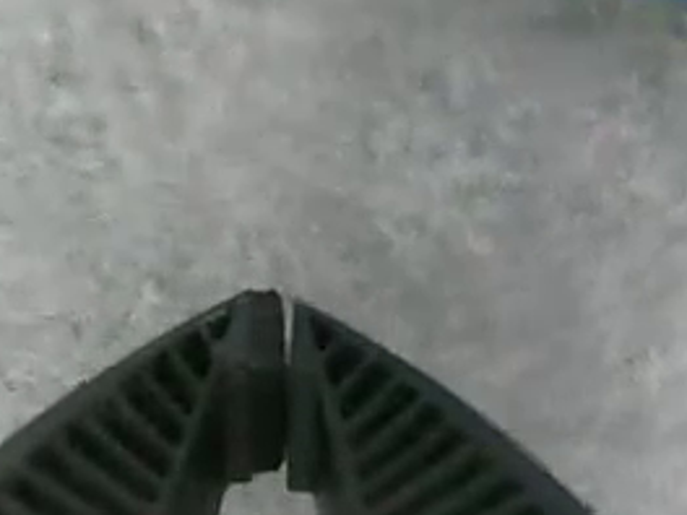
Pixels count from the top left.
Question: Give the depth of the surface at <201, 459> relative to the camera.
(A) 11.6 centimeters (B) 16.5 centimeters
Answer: (A) 11.6 centimeters

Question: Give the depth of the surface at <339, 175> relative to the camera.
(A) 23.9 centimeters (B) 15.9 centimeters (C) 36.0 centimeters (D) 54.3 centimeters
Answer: (A) 23.9 centimeters

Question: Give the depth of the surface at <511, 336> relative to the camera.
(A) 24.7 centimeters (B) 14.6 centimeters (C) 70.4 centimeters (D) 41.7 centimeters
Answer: (A) 24.7 centimeters

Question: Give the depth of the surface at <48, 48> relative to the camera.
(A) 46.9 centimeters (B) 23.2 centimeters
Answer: (B) 23.2 centimeters

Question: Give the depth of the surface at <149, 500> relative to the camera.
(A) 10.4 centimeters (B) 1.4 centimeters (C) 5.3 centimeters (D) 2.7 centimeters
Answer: (A) 10.4 centimeters

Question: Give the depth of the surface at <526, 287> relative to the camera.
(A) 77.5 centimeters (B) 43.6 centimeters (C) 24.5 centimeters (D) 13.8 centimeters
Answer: (C) 24.5 centimeters

